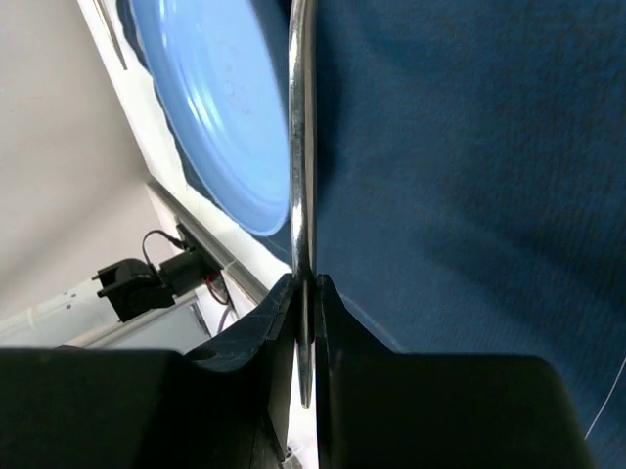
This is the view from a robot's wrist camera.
Find out if the point at <95, 220> is farther than 40cm from the camera
A. Yes B. No
A. Yes
Which is more close to camera, the point at <179, 89> or the point at <30, 56>?
A. the point at <30, 56> B. the point at <179, 89>
B. the point at <179, 89>
Give me the range from the camera to the point at <24, 270>.
A. 74cm B. 44cm
A. 74cm
Where along the depth axis is the point at <542, 165>, counting from the camera?
A. 6cm B. 11cm C. 4cm
B. 11cm
